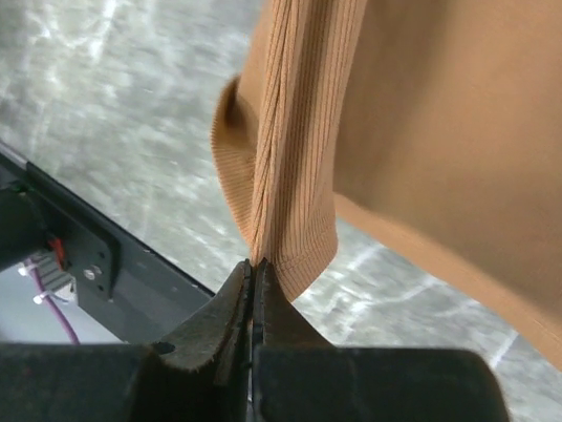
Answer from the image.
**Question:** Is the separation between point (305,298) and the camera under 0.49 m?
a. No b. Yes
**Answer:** b

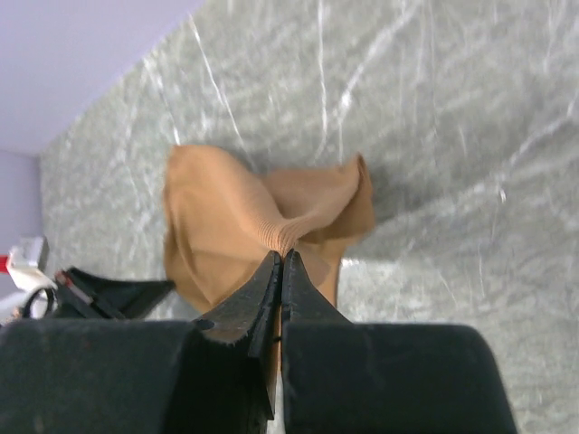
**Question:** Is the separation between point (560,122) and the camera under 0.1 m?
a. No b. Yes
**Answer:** a

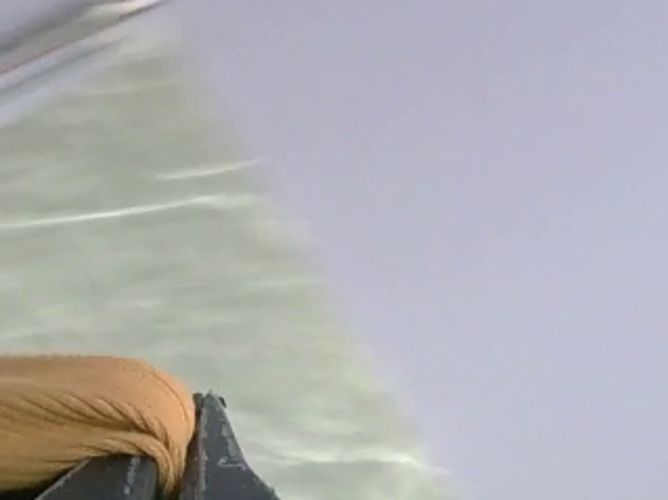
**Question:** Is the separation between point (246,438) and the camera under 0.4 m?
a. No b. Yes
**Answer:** a

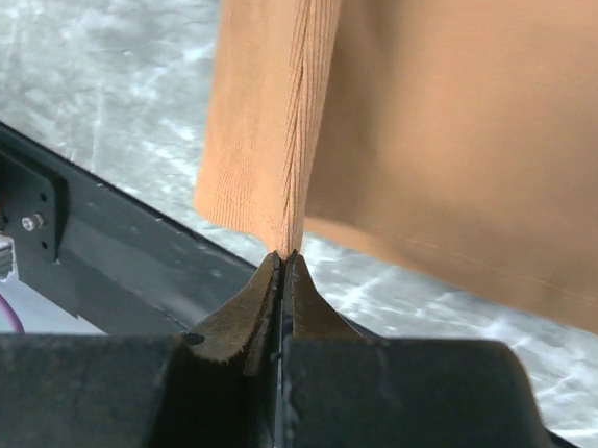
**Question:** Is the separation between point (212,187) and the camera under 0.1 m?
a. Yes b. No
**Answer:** b

